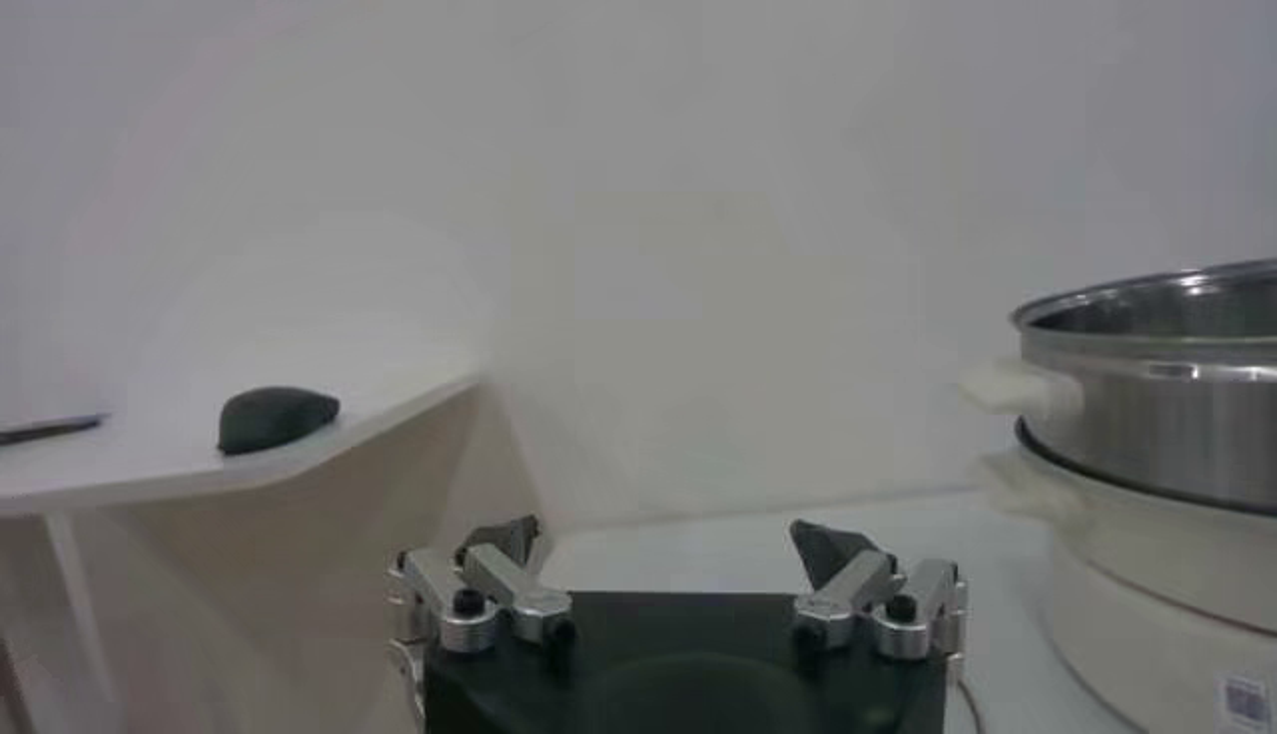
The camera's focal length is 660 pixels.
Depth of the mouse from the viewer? 0.495 m
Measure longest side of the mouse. 0.095 m
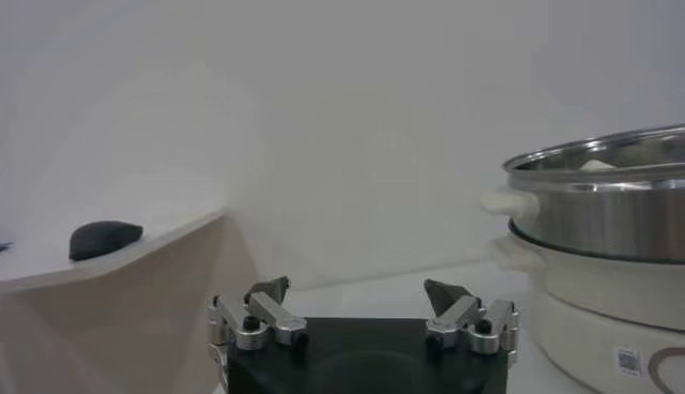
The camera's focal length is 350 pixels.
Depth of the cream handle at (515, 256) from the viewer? 0.375 m
